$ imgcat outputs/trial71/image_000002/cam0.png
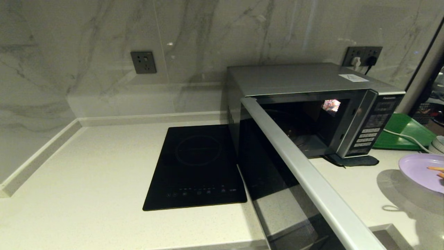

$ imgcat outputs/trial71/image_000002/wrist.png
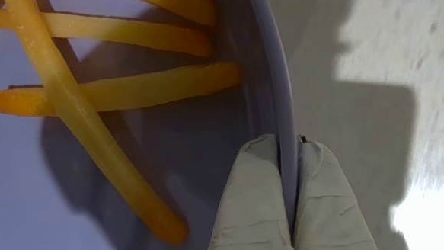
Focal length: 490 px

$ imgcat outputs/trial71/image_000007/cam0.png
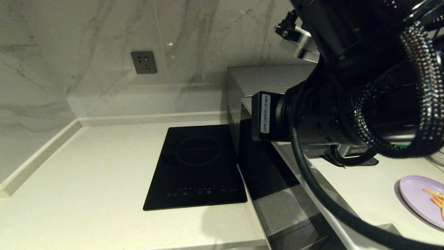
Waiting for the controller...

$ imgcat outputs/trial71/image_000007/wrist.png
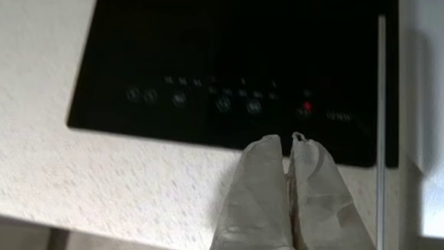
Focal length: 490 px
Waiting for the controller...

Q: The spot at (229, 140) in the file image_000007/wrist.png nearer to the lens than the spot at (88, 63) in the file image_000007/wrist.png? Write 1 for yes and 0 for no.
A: 1
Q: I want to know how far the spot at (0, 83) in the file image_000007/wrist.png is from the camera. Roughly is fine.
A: 549 millimeters
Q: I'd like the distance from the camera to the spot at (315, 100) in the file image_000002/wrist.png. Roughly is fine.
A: 251 millimeters
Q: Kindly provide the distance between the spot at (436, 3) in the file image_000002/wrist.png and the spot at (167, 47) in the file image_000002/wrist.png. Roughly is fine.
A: 144 millimeters
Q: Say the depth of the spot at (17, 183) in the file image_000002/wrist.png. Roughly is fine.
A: 208 millimeters
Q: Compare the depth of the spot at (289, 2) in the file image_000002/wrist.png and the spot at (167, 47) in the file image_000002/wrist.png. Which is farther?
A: the spot at (289, 2) in the file image_000002/wrist.png
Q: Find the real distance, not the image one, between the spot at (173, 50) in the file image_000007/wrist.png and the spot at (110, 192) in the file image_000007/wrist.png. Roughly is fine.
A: 152 millimeters
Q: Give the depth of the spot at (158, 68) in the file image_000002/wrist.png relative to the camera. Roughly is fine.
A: 179 millimeters
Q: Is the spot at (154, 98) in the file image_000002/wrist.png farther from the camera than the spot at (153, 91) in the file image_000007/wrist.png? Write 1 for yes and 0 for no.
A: 0
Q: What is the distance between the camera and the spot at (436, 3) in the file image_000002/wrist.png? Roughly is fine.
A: 241 millimeters
